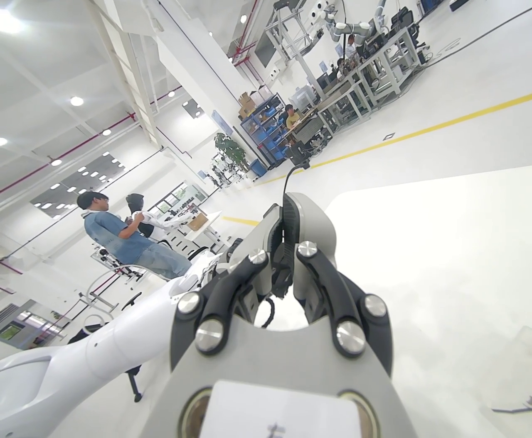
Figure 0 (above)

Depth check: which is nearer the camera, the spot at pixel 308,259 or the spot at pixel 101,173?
The spot at pixel 308,259

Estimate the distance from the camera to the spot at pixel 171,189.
5.99 metres

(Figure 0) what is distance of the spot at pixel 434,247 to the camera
0.34 metres

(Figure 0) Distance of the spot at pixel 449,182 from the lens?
0.43 metres

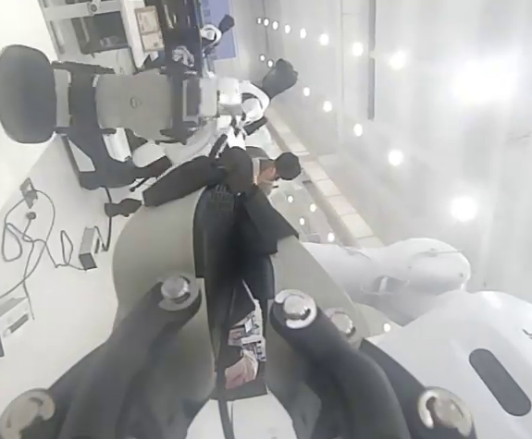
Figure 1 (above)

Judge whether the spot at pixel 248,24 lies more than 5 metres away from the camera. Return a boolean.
True

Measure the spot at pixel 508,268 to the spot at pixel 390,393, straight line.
5.39 metres

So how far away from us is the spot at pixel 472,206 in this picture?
4.97 metres

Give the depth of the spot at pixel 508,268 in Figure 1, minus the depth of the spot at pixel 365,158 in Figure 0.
2.36 metres

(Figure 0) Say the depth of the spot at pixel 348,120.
4.04 metres

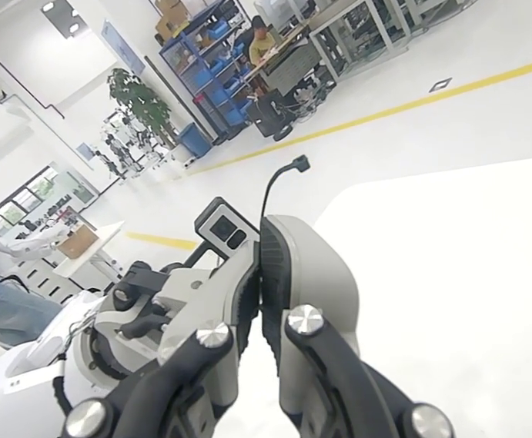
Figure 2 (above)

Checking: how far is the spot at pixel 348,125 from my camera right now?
2.97 metres

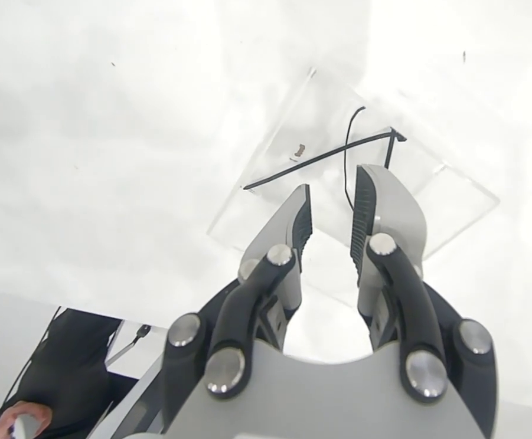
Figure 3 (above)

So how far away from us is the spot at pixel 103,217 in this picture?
0.21 metres

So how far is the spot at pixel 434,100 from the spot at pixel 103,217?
0.22 metres

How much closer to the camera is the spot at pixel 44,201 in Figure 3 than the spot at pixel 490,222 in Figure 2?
0.21 metres

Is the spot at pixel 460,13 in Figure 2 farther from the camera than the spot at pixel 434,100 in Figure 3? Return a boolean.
True

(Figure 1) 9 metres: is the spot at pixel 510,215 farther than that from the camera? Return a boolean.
False

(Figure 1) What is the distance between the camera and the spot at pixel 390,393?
0.08 metres

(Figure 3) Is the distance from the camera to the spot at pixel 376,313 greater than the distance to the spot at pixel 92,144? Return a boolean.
False

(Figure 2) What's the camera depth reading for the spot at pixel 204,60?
4.62 metres

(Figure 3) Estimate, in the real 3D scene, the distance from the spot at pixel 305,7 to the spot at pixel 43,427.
0.99 metres

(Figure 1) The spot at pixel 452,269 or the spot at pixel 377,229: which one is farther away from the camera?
The spot at pixel 377,229

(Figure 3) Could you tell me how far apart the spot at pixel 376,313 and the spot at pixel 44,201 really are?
0.23 metres

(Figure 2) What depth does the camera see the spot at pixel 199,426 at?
0.08 metres

